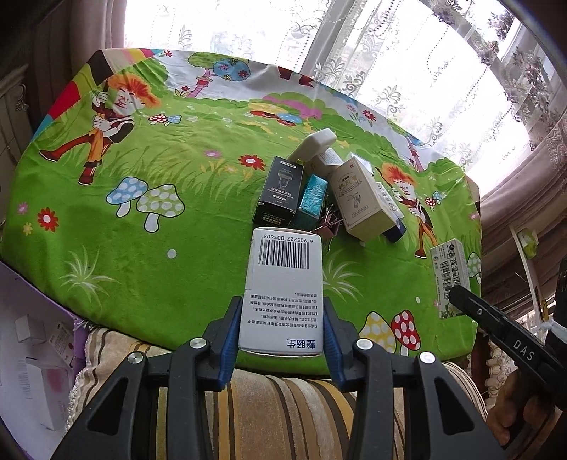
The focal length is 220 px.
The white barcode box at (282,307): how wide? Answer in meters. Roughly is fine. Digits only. 0.04
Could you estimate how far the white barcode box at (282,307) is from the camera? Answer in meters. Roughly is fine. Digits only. 0.10
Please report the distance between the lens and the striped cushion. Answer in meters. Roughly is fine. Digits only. 0.11
